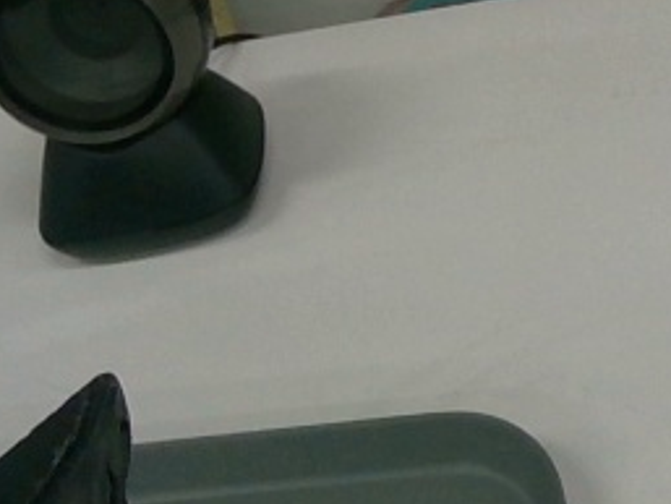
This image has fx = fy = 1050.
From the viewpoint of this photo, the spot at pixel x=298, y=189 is 18 inches away.
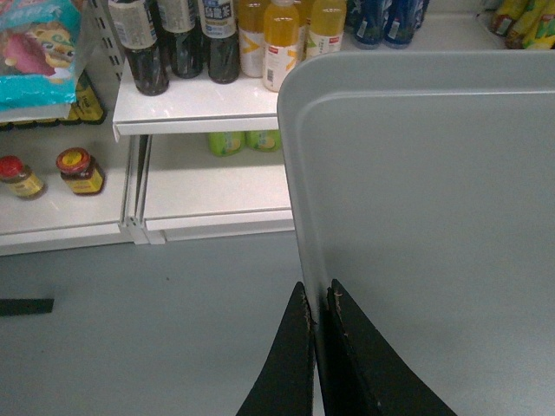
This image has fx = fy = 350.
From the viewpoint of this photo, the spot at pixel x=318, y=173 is 5 inches away.
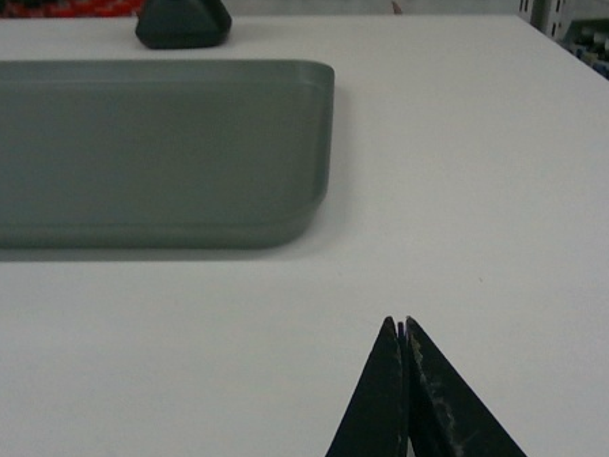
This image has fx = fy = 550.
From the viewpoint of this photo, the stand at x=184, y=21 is 22 inches away.
